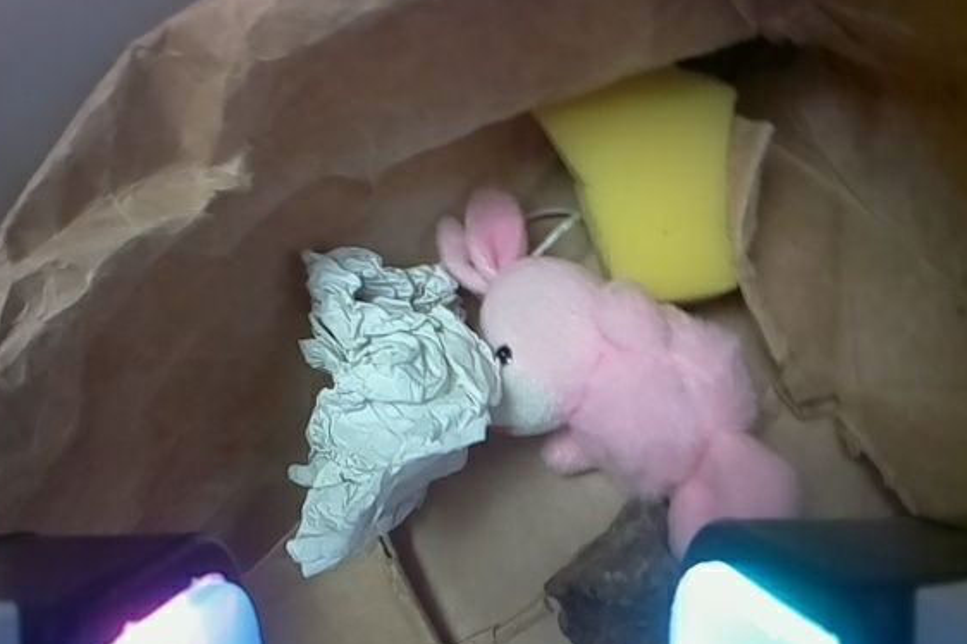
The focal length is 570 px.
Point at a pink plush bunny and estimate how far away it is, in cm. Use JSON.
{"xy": [640, 391], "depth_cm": 11.4}
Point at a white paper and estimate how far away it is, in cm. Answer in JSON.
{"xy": [412, 398], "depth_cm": 11.6}
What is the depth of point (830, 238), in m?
0.140
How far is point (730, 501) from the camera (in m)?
0.105
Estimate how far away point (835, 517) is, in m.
0.129
